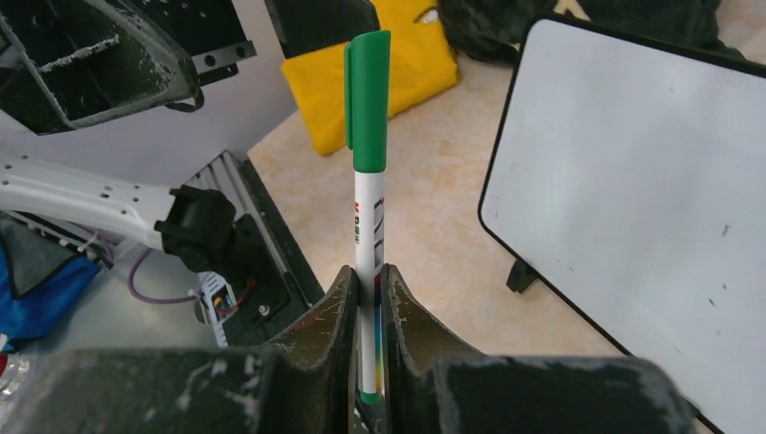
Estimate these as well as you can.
What is the true length of the green marker cap @ x=368, y=49, not its size in pixels (millimetres)? A rough figure will do.
Answer:
41
Which of the whiteboard @ x=623, y=196 and the green marker cap @ x=368, y=49 is at the front, depth-wise?
Answer:
green marker cap
Any idea how wide the green marker cap @ x=368, y=49 is (millimetres)? A rough figure will do.
Answer:
13
